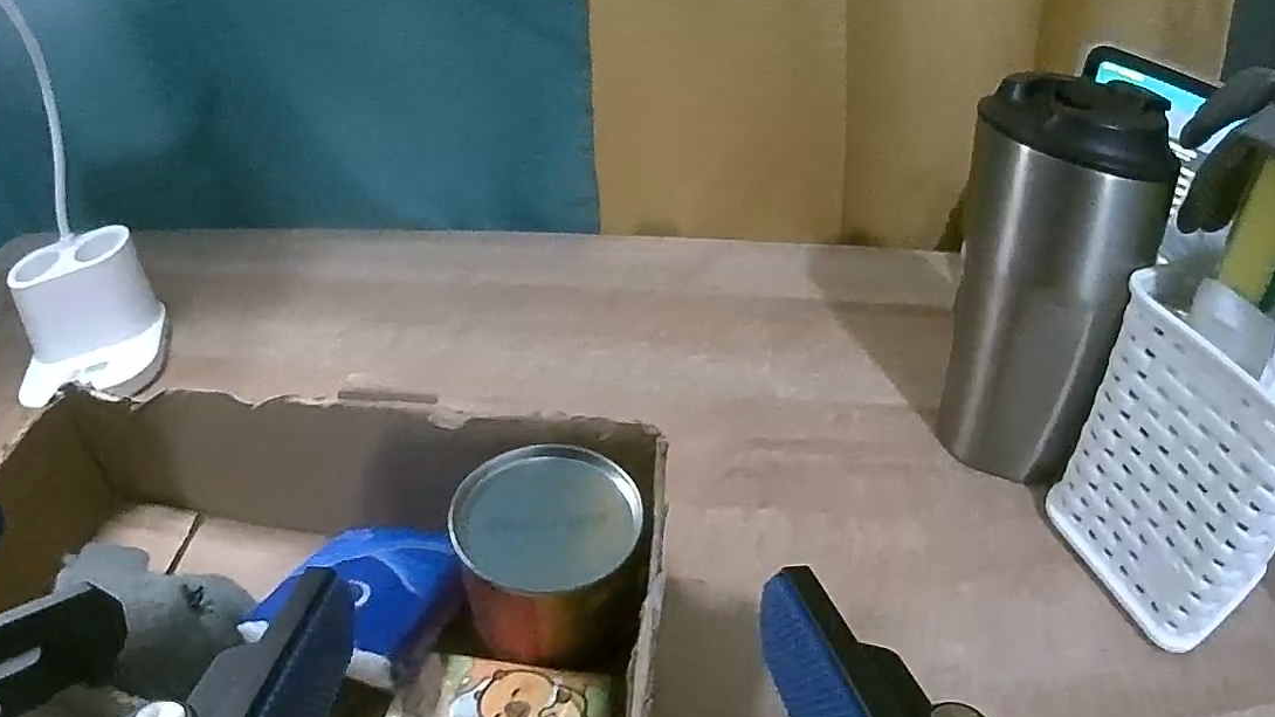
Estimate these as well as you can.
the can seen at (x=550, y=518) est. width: 5.1 centimeters.
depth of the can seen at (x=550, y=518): 20.2 centimeters.
